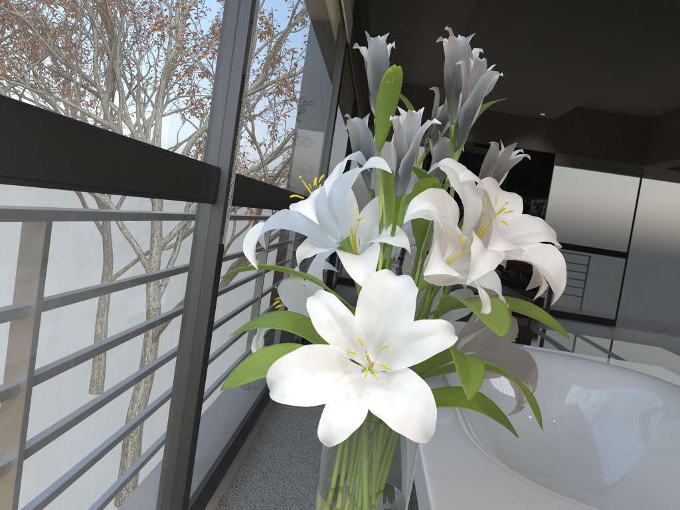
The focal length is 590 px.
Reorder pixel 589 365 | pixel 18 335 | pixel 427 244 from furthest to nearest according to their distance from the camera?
1. pixel 18 335
2. pixel 589 365
3. pixel 427 244

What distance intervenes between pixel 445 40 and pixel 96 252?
1.41 meters

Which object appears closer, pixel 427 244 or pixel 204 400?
pixel 427 244

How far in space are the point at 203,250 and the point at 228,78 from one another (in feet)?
3.06

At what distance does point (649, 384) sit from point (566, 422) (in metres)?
0.39

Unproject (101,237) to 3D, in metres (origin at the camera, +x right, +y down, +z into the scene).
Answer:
(-0.74, -0.04, 1.84)

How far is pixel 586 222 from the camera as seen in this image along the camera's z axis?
4041mm

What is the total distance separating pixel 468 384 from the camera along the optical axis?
683 mm

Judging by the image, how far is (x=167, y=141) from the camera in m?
1.86

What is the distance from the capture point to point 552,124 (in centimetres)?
402

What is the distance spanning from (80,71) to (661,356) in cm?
829

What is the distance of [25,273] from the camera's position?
129 inches

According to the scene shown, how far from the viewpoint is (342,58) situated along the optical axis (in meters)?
4.02

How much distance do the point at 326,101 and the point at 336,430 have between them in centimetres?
520

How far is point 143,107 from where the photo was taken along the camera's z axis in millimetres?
14826

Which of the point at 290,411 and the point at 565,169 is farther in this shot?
the point at 565,169

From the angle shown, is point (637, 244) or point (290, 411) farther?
point (637, 244)

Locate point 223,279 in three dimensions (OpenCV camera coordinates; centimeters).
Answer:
(-151, 40, 761)

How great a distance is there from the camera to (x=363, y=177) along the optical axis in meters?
0.88

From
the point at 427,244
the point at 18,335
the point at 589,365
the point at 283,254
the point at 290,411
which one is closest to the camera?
the point at 427,244

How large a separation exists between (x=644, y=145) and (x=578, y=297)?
3.66 feet

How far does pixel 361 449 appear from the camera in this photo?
2.62ft

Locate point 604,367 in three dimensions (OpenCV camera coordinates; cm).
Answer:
(123, 55, 274)
